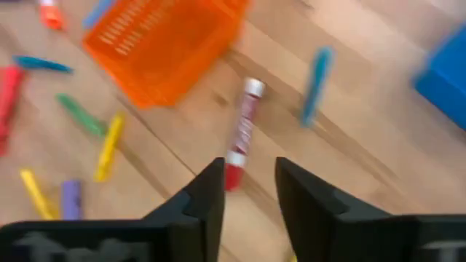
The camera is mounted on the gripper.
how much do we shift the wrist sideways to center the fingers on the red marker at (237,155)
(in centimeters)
Something like 0.5 centimetres to the left.

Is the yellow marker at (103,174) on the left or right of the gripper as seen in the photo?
Left.

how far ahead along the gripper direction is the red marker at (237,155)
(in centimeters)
Close to 12.9 centimetres.

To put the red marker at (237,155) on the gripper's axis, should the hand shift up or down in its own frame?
Shift down.

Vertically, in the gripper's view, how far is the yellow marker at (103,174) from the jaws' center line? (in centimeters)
A correction of 9.6 centimetres down.

